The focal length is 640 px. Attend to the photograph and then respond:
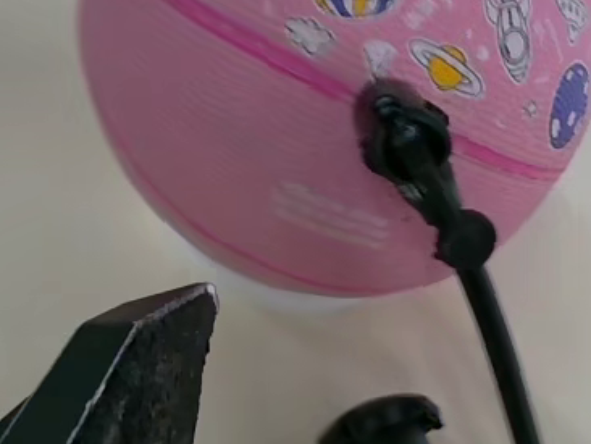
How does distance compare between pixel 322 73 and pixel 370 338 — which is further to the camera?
pixel 370 338

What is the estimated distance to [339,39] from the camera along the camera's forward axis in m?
0.154

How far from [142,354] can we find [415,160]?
0.262ft

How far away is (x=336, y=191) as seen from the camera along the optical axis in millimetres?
172

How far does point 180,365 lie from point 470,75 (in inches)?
4.48

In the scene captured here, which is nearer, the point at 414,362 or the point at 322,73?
the point at 322,73

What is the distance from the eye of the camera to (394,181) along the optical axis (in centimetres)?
14.2

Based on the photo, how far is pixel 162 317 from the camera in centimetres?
8.2

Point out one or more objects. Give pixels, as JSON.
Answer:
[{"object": "thin black hose", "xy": [511, 381]}]

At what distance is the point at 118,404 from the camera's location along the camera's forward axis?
0.225 ft

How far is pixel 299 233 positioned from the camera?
18.2cm

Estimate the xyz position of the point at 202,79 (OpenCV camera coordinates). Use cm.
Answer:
(-2.3, -3.6, 16.6)

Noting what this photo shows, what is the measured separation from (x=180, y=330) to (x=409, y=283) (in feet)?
0.413

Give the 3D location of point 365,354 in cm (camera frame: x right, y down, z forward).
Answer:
(2.8, 5.1, 24.1)

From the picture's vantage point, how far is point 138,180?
195mm

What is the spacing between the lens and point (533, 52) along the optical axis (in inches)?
6.68

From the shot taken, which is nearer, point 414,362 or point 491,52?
point 491,52
